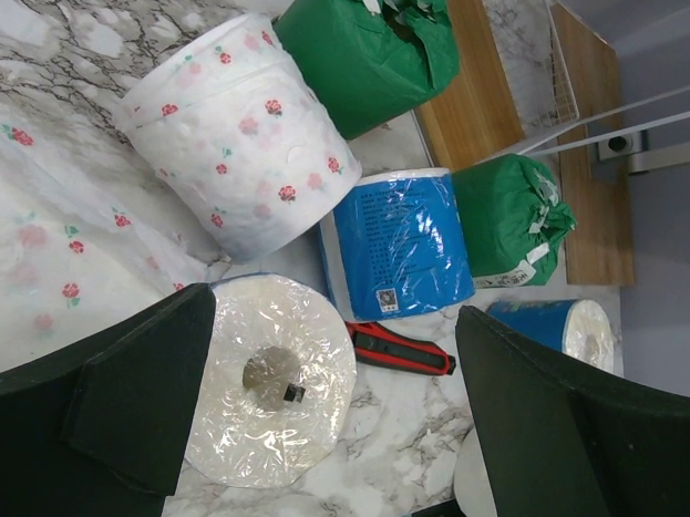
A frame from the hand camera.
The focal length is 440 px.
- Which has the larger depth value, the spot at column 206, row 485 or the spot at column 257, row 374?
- Between the spot at column 206, row 485 and the spot at column 257, row 374, the more distant from the lens is the spot at column 206, row 485.
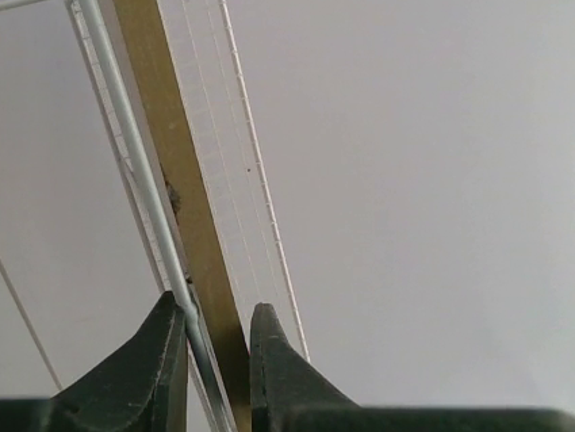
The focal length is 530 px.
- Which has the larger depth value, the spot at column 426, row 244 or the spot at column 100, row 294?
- Between the spot at column 426, row 244 and the spot at column 100, row 294, the more distant from the lens is the spot at column 426, row 244.
